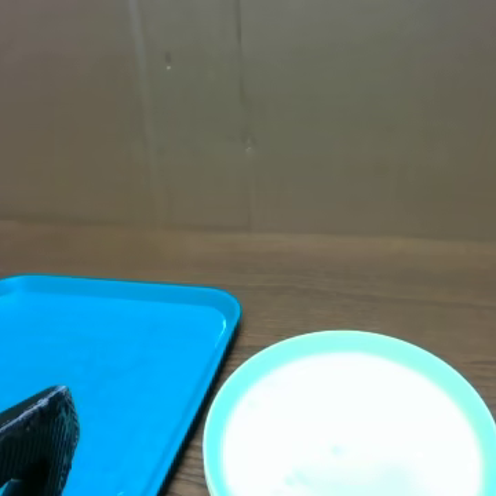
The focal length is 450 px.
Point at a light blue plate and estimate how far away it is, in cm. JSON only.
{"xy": [354, 412], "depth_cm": 32.5}
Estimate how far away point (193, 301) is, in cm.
47.4
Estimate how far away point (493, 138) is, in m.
0.550
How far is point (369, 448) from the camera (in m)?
0.299
